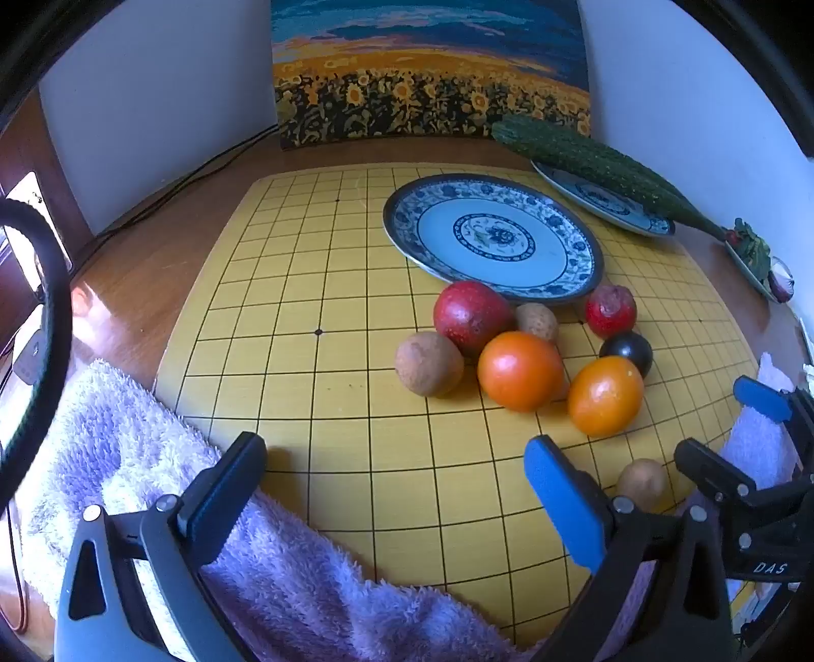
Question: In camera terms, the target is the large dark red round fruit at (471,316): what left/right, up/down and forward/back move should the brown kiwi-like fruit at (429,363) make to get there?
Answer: Right 1.7 cm; up 1.8 cm; forward 0.7 cm

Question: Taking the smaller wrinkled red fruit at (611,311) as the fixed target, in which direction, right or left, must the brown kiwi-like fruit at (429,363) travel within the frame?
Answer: Right

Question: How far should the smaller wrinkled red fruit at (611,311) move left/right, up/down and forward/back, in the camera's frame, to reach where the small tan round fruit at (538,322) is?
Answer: Left 4.6 cm; down 0.7 cm; back 0.4 cm

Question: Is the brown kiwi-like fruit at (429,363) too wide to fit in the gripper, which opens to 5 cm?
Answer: Nope

